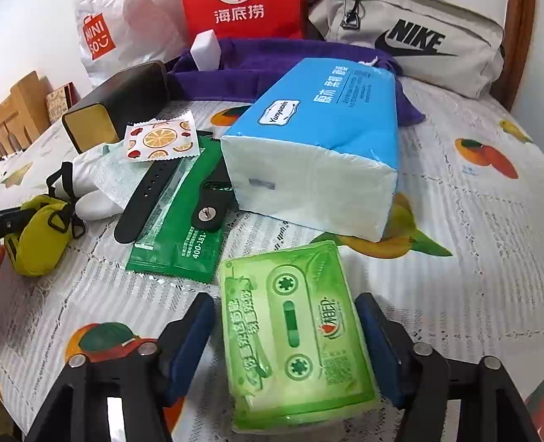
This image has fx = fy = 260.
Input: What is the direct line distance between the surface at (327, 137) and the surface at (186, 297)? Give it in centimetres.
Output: Roughly 10.5cm.
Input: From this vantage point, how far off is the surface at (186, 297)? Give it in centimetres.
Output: Looks like 12.5cm.
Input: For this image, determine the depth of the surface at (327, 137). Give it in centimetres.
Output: Looks like 11.1cm.
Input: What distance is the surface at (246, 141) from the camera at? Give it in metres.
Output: It's 0.119m away.
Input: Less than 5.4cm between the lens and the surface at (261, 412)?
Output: No.
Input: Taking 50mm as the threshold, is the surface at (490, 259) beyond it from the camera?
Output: Yes.
